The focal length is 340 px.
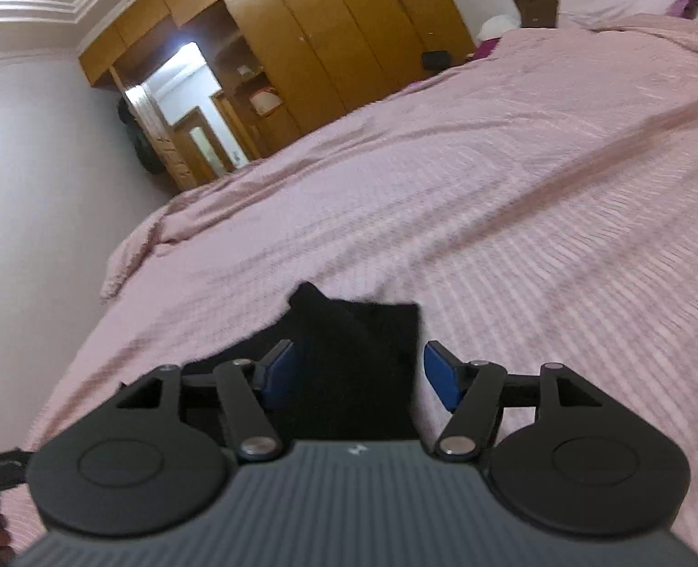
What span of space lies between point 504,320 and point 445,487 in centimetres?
18.5

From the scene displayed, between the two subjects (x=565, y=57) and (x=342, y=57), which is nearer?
(x=565, y=57)

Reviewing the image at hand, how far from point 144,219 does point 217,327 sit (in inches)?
114.27

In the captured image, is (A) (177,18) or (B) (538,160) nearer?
(B) (538,160)

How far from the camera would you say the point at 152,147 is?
2.671 metres

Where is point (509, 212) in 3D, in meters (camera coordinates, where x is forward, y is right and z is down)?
(0.284, 0.147, -0.064)

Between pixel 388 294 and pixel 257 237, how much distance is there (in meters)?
0.401

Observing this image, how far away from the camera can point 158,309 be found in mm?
607

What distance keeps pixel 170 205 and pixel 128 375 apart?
96.2 cm

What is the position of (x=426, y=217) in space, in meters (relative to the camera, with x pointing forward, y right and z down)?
(0.345, 0.080, -0.069)

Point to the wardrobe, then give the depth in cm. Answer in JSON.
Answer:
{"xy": [336, 53], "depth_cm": 245.7}

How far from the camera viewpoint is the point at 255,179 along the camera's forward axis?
1.026m

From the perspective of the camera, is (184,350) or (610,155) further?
(184,350)

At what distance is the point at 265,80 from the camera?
2752mm

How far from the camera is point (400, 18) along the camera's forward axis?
2.247 metres

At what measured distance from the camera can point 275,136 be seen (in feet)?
9.683

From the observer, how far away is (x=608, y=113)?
31.1 cm

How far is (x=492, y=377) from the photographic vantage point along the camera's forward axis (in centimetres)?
8.5
